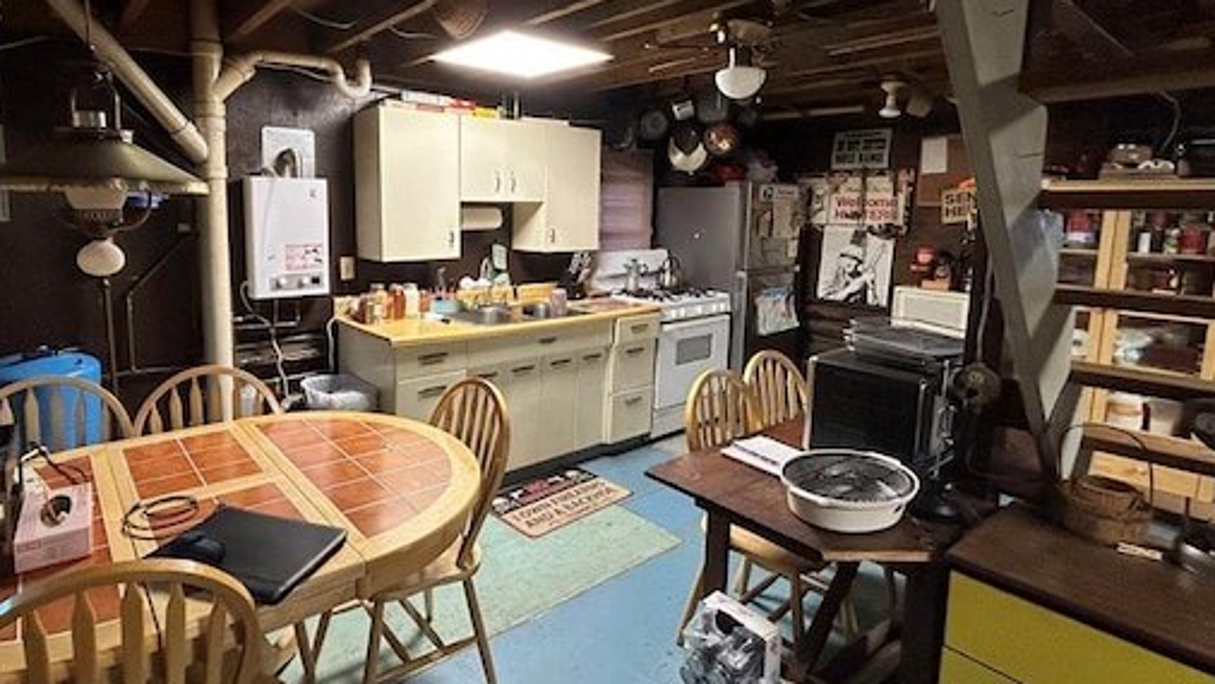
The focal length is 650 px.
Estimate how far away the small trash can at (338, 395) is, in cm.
311.5
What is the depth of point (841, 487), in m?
1.681
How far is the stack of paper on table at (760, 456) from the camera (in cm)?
206.2
